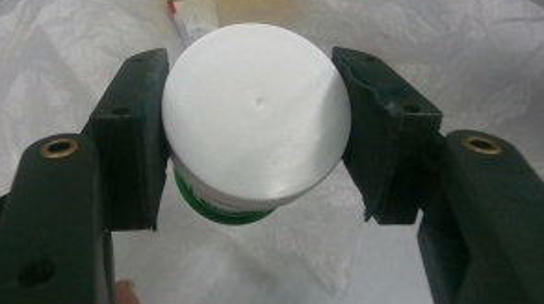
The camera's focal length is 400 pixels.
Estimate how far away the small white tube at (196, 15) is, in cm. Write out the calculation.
Physical size ~ 3.1 cm
Edge pixels: (174, 25), (216, 8)
Apparent size = sqrt((216 - 174)**2 + (25 - 8)**2) = 45 px
Distance from the camera = focal length * physical size / apparent size = 400 * 3.1 / 45 = 27.6 cm
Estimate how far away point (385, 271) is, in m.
0.175
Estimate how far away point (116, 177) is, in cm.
6.9
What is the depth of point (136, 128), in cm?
6.7
